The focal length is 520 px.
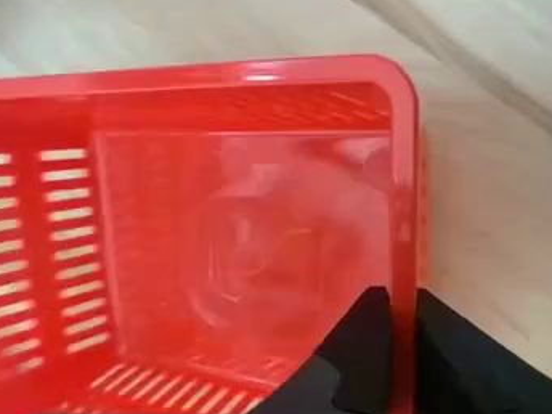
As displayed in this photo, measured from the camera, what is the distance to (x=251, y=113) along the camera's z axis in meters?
0.142

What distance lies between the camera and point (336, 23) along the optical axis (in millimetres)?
156

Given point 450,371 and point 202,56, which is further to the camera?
point 202,56

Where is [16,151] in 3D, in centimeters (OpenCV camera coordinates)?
(-8.0, -1.7, 17.7)

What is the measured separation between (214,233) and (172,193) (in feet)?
0.066

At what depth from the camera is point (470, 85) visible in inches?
5.39

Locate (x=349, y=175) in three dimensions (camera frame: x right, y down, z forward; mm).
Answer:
(22, -9, 154)

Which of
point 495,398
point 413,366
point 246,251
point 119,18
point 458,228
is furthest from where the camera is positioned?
point 119,18

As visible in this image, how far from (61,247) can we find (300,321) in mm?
87

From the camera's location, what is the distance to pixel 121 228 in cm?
20.0

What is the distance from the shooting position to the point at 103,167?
196 mm

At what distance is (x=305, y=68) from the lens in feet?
0.295

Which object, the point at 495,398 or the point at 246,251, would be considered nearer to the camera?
the point at 495,398

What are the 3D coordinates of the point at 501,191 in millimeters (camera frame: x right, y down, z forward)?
(62, -4, 136)

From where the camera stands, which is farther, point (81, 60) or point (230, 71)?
point (81, 60)

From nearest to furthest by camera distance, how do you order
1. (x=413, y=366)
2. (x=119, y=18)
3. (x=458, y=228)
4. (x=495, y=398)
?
(x=495, y=398), (x=413, y=366), (x=458, y=228), (x=119, y=18)

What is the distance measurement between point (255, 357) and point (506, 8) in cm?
13.4

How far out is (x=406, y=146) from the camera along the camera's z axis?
0.083 meters

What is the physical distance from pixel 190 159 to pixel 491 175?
0.097m

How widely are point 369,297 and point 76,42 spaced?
0.171 meters

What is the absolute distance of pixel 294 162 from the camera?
0.162 m

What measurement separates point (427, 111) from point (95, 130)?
114 mm

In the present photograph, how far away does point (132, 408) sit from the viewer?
0.603ft
